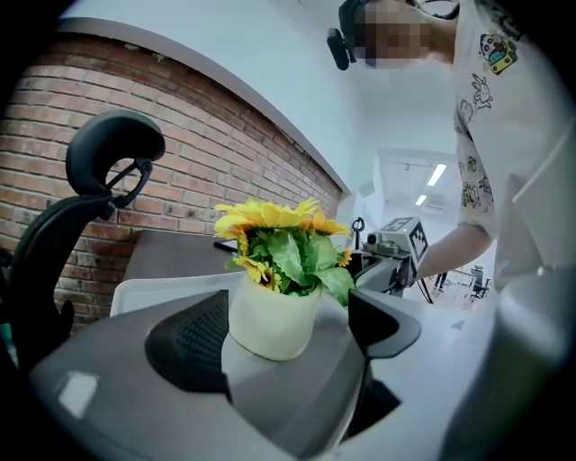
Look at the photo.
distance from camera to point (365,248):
0.235 metres
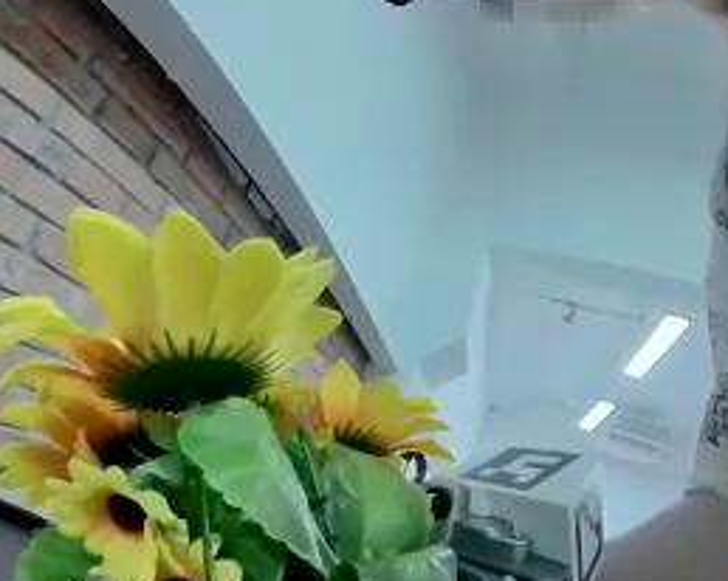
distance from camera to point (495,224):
1.966 metres
